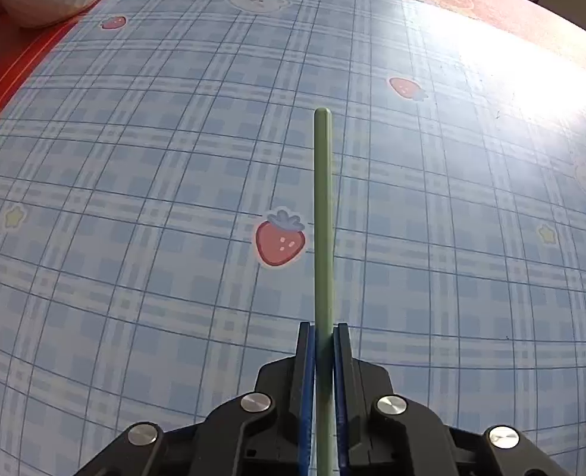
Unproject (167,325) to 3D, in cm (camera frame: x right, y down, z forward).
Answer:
(-5.7, 3.9, 15.5)

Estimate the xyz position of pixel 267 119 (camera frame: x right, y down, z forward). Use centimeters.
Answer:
(-1.6, -7.2, 21.7)

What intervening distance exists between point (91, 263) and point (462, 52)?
0.345m

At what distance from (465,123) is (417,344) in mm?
168

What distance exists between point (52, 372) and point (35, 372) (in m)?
0.011

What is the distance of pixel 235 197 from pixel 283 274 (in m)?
0.050

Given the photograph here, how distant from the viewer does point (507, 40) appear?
12.72 inches

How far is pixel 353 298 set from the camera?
16.9cm

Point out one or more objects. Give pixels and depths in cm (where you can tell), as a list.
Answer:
- green chopstick (322, 224)
- checked tablecloth (158, 175): 19.2 cm

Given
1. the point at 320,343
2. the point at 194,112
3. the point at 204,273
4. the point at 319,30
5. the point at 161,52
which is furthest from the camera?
the point at 319,30

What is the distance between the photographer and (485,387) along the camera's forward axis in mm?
151

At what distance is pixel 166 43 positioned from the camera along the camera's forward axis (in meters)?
0.252

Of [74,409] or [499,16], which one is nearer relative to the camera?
[74,409]

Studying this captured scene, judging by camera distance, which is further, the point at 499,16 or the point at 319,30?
the point at 499,16

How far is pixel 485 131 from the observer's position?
23.6 cm

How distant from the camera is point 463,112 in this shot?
243 millimetres

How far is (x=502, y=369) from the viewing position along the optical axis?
0.156 metres

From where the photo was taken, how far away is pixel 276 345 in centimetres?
15.6
